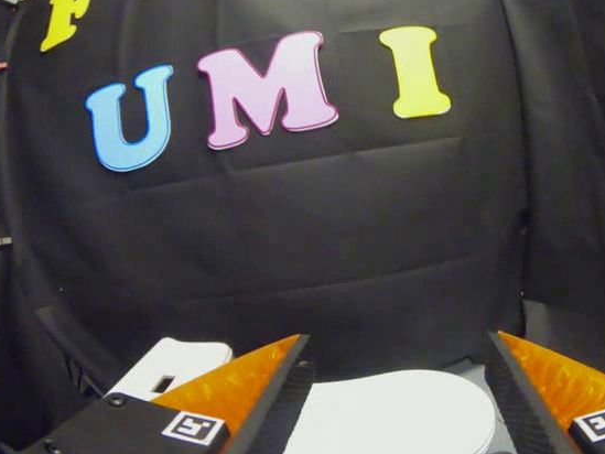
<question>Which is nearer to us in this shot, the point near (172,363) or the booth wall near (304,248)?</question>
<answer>point near (172,363)</answer>
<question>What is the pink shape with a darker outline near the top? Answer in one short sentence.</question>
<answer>It is a letter M.</answer>
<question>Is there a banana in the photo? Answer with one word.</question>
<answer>No</answer>
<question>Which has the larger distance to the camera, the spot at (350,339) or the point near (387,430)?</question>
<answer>spot at (350,339)</answer>
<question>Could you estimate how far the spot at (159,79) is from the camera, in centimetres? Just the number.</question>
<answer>91.9</answer>
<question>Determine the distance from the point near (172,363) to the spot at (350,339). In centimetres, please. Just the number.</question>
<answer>55.0</answer>
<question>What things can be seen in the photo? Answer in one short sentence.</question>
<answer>Colourful letters on a black cloth backdrop, two white objects, and a gripper with orange fingers and black-and-white markers are in view.</answer>
